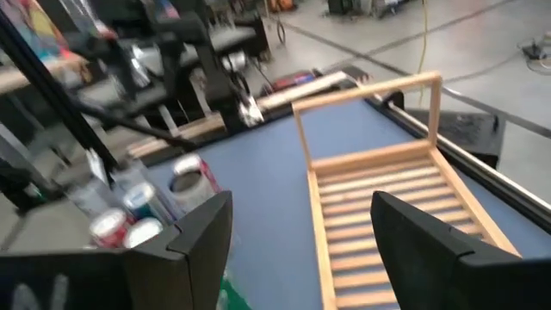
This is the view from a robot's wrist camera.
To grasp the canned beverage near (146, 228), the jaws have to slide left.
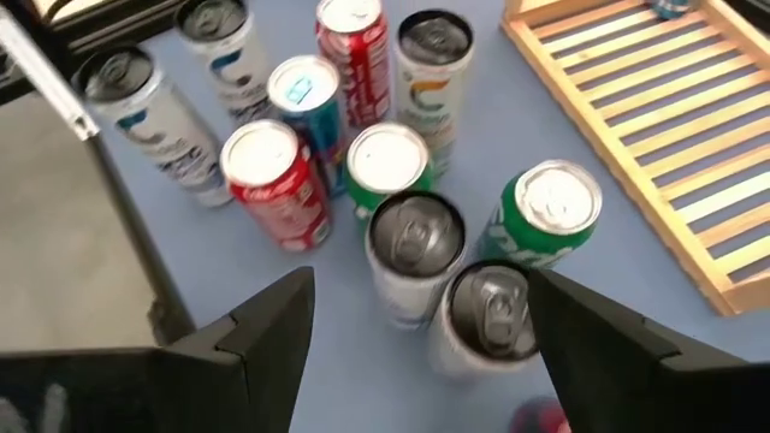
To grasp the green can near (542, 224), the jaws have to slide right.
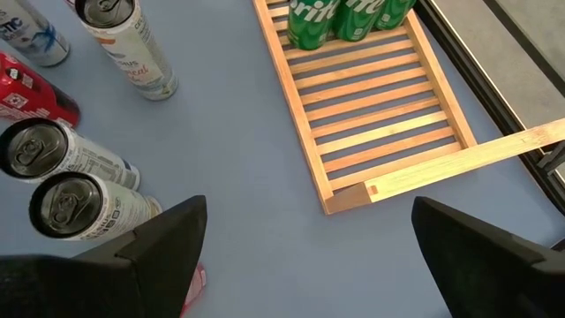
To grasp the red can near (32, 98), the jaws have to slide left.
